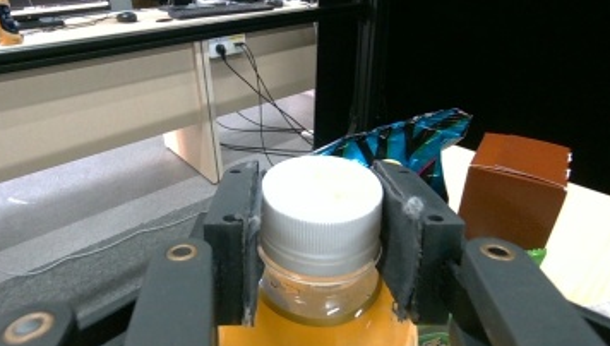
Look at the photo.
Which one is more distant from the lens: the point at x=463, y=331 or the long desk at x=95, y=40? Reply in plain English. -> Looks like the long desk at x=95, y=40.
Need the closer of the point at x=146, y=108 and the point at x=334, y=146 to the camera. Reply in plain English. -> The nearer one is the point at x=334, y=146.
In terms of depth, which comes first from the camera: the point at x=215, y=117 or the point at x=528, y=53? Reply in plain English. -> The point at x=528, y=53 is closer to the camera.
is the camera less than 8 feet away from the point at x=185, y=113 -> Yes
Estimate, in the real 3D scene, the distance from the long desk at x=95, y=40 to the point at x=528, y=53. Reply in plain English. -> Looks like 3.7 feet.
